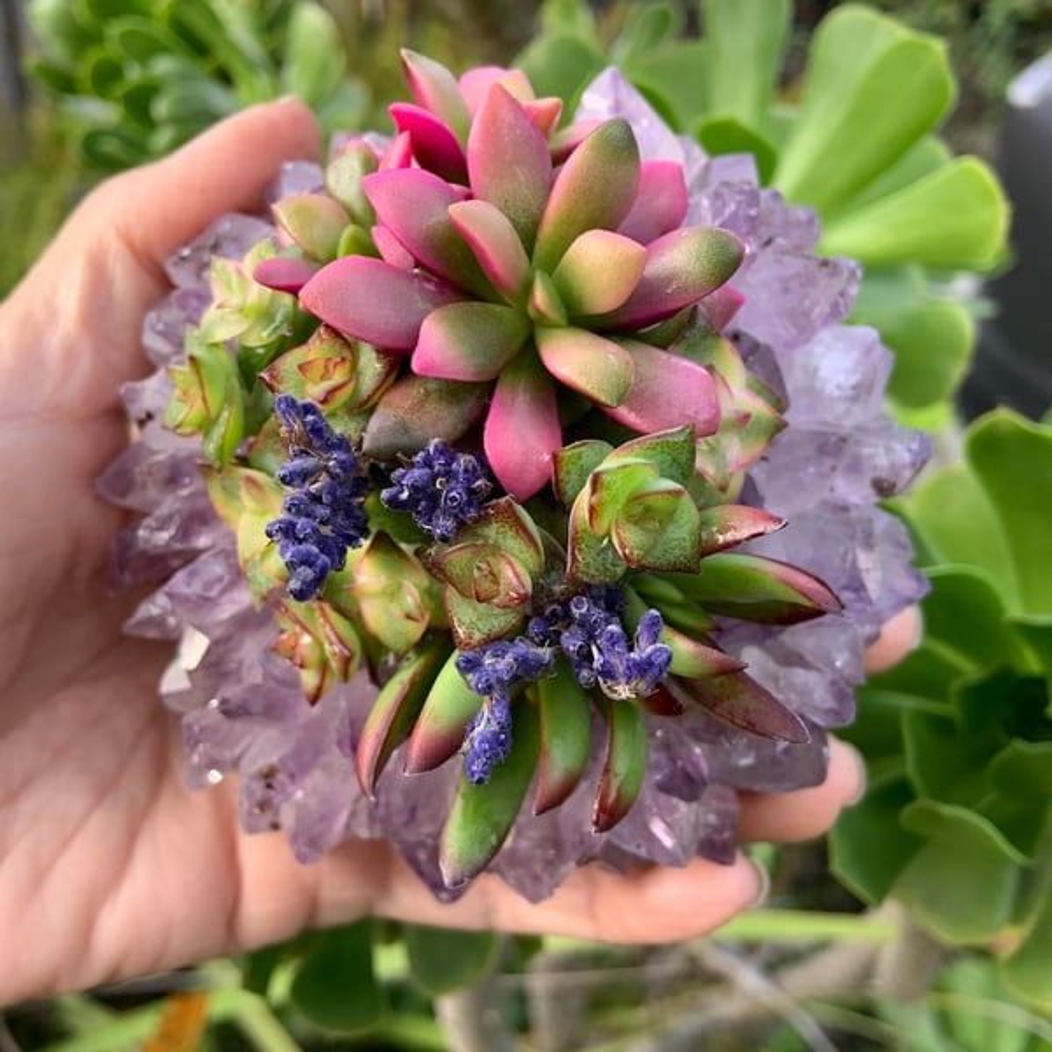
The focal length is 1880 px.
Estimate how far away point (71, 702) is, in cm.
36.1
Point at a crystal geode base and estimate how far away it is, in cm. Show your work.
Position in the image: (689, 746)
Endpoints: (163, 696), (921, 437)
Size in pixels = sqrt((921 - 163)^2 + (696 - 437)^2) = 801 px
Real size ≈ 12.7 cm
Distance = focal length * real size / size in pixels = 1880 * 12.7 / 801 = 29.8 cm
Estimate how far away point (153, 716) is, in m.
0.369
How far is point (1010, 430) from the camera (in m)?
0.340
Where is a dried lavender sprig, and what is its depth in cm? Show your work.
Position in the image: (316, 498)
Endpoints: (311, 402), (319, 591)
Size in pixels = sqrt((319 - 311)^2 + (591 - 402)^2) = 189 px
Real size ≈ 2.6 cm
Distance = focal length * real size / size in pixels = 1880 * 2.6 / 189 = 25.9 cm
